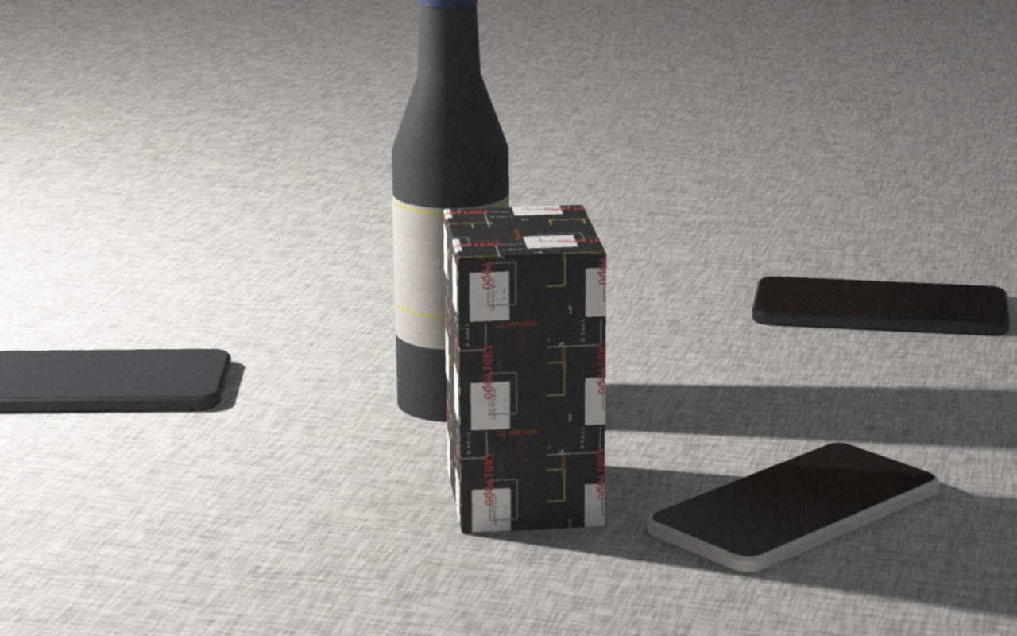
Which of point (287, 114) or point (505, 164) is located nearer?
point (505, 164)

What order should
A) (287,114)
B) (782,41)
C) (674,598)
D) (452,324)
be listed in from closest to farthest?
(674,598) < (452,324) < (287,114) < (782,41)

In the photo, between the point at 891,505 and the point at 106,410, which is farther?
the point at 106,410

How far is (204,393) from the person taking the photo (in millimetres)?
1253

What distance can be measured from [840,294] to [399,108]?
568 millimetres

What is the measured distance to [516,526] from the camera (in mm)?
1102

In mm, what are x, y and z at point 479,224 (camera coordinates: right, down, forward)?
(-13, -43, 1105)

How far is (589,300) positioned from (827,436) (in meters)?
0.20

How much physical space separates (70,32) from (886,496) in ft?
4.02

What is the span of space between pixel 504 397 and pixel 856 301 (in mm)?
373

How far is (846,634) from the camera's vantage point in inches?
39.41

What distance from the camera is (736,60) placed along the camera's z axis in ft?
6.65

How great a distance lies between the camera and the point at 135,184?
1667 millimetres

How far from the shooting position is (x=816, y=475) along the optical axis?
1.14 m

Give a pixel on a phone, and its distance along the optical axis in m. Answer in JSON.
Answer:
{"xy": [881, 305], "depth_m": 1.382}

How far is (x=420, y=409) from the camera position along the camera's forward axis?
1.24 m

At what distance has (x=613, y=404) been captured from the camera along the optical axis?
49.48 inches

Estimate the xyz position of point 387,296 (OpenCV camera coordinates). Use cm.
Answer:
(-7.3, -1.3, 143.0)
